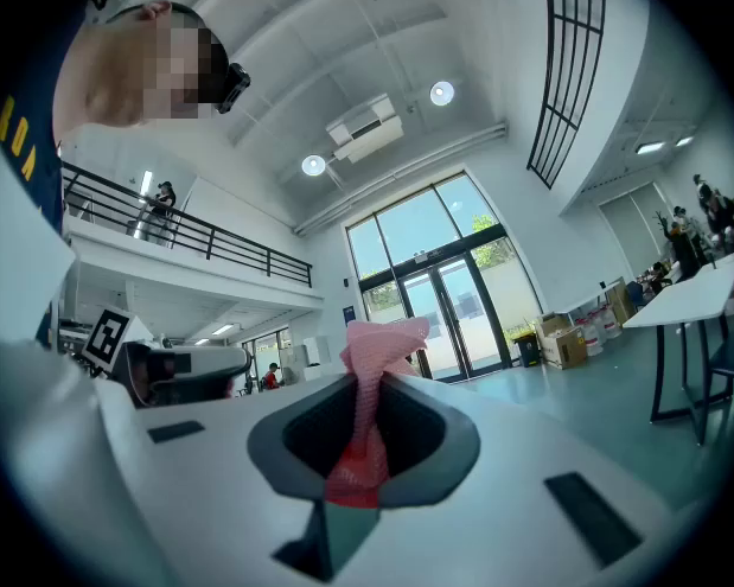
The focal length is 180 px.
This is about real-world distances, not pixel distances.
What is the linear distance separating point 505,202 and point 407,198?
2.42m

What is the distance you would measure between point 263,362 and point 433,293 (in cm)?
533.9

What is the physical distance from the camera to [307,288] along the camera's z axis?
4288mm

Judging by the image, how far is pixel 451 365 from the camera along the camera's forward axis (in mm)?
3366

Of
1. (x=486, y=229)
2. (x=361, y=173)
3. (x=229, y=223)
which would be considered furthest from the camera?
(x=361, y=173)

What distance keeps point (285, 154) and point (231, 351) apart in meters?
4.97

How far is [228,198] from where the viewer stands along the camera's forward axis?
3044mm

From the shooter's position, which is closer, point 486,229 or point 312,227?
point 486,229

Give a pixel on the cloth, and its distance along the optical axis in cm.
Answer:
(380, 349), 10.5 cm

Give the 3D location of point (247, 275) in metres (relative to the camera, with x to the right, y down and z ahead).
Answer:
(-2.143, -0.305, 2.844)

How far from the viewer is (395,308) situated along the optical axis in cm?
404.4

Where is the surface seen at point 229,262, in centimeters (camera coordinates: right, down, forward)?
(-242.1, -52.4, 266.7)

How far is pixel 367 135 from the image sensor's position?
3.11 m

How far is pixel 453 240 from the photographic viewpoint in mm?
3706

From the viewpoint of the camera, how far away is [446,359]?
11.251 feet

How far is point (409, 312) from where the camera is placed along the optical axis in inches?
153.89

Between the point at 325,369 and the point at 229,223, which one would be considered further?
the point at 325,369

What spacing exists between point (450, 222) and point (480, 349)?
289.6 cm
